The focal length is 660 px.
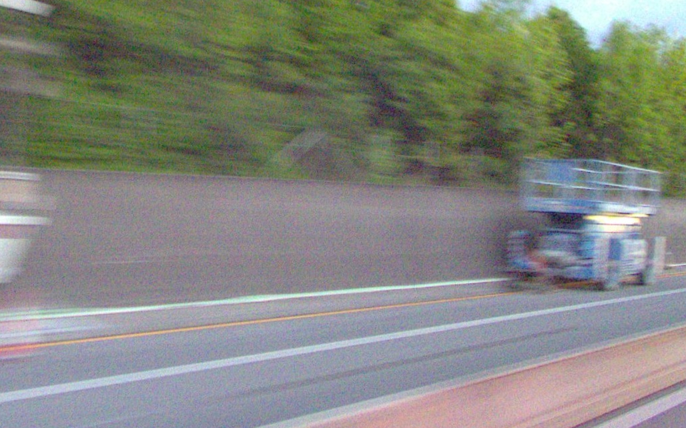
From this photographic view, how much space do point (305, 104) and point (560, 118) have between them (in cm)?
1503

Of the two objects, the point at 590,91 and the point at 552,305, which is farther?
the point at 590,91

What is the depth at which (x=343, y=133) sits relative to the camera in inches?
823

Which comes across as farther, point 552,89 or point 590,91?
point 590,91

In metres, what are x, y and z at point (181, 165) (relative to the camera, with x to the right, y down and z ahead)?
(-3.26, -0.94, 13.05)

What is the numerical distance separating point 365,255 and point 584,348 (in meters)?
6.64

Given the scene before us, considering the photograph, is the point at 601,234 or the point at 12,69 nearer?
the point at 12,69

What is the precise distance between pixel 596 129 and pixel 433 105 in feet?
46.7

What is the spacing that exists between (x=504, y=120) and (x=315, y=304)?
41.9ft

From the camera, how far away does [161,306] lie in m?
10.4

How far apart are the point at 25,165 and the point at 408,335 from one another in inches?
283

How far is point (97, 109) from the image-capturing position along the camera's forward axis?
1360cm

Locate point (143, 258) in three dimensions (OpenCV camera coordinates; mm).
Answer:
(-3305, 706, 10670)

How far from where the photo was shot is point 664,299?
15213mm

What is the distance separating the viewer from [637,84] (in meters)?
33.2

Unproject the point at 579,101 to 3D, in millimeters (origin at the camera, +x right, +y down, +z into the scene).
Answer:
(10036, -4683, 30338)

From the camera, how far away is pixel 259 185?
12735mm

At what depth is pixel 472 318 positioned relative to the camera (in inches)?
442

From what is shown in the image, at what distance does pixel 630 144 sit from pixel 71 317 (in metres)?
31.2

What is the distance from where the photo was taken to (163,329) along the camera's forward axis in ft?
30.0

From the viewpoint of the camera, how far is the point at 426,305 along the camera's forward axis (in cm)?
1294

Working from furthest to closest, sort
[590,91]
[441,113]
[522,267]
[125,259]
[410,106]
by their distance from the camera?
1. [590,91]
2. [410,106]
3. [441,113]
4. [522,267]
5. [125,259]

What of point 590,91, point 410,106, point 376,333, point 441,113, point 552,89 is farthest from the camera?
point 590,91
